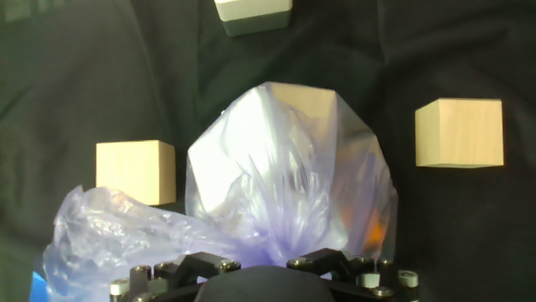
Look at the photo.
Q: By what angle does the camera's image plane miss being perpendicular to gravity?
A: 5°
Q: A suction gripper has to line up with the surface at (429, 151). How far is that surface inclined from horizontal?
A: 87°
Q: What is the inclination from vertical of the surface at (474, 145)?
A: 89°
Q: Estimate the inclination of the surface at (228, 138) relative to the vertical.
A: 42°
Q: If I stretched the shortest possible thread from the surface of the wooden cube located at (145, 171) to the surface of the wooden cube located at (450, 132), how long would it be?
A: 25.1 centimetres
